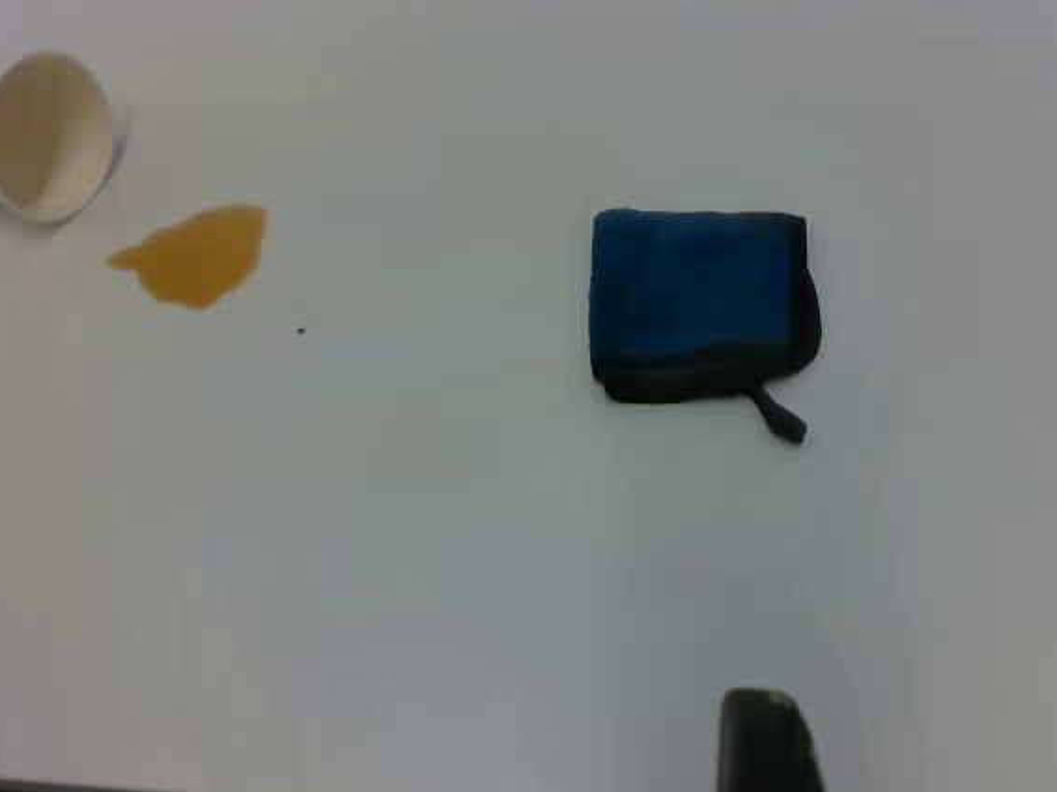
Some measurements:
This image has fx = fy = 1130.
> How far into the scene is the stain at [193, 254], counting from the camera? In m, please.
~0.62m.
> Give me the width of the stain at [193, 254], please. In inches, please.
~3in.
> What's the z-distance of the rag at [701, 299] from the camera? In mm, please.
~578mm.
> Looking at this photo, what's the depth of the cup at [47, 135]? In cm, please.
~63cm.
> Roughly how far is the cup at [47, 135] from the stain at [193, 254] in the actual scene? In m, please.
~0.11m.
